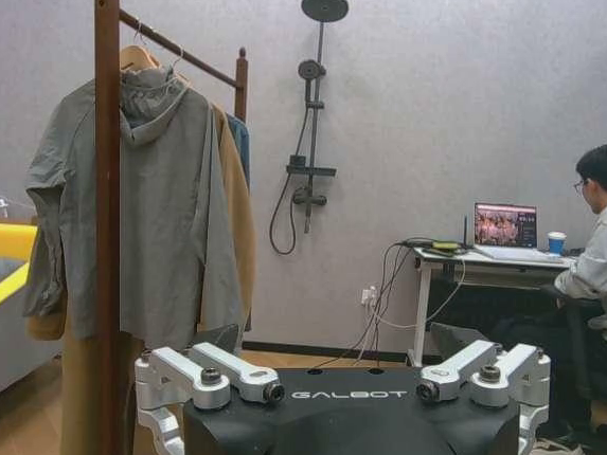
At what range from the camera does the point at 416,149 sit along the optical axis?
240.6 centimetres

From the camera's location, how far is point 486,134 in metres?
2.373

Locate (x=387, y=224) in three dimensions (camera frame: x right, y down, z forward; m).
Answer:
(0.495, -0.015, 2.459)

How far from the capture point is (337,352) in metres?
2.549

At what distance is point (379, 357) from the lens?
2.523m

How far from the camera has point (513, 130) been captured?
7.744ft

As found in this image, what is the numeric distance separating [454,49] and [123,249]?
2113 millimetres

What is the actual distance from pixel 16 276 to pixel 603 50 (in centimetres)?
311.3

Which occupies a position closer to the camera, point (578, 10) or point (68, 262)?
point (68, 262)

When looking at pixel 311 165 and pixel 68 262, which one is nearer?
pixel 68 262

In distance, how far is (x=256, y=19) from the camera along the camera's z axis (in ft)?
7.849

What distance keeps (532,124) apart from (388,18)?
101.7 centimetres

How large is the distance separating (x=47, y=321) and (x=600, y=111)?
2.809 metres

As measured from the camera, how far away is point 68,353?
110.7 cm

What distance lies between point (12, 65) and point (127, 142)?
2146mm

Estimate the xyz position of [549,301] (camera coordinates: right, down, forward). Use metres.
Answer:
(1.218, 0.365, 2.016)

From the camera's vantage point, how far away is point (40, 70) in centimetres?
251.1

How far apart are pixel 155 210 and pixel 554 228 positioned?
2.296 m

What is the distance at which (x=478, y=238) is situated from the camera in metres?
2.205

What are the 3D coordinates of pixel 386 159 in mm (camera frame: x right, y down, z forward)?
(480, -396, 2422)

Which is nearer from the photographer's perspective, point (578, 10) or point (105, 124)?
point (105, 124)
